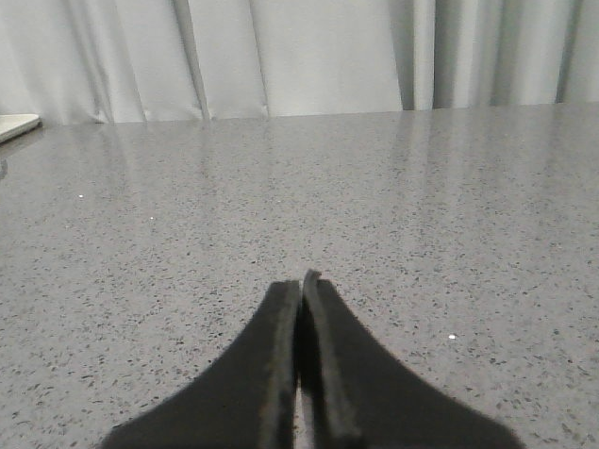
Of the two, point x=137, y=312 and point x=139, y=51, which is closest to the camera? point x=137, y=312
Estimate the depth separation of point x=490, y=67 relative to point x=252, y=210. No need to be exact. 11 inches
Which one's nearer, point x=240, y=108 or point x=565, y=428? point x=565, y=428
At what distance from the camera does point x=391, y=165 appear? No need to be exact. 18 inches
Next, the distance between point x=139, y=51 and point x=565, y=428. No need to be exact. 25 inches
